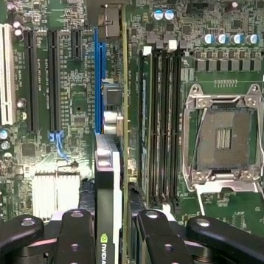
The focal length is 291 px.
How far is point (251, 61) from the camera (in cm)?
26.1
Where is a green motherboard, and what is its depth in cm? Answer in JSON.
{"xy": [74, 106], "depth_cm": 26.5}
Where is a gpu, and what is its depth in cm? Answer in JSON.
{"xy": [108, 173], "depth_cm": 13.1}
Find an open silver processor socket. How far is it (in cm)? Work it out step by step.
Location: (223, 136)
Endpoints: (222, 95), (223, 187)
Size in pixels = √((223 − 222)² + (187 − 95)²) = 92 px
Actual size ≈ 8.6 cm
Distance = focal length × actual size / size in pixels = 291 × 8.6 / 92 = 27.2 cm
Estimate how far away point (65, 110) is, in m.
0.265
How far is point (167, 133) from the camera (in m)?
0.269
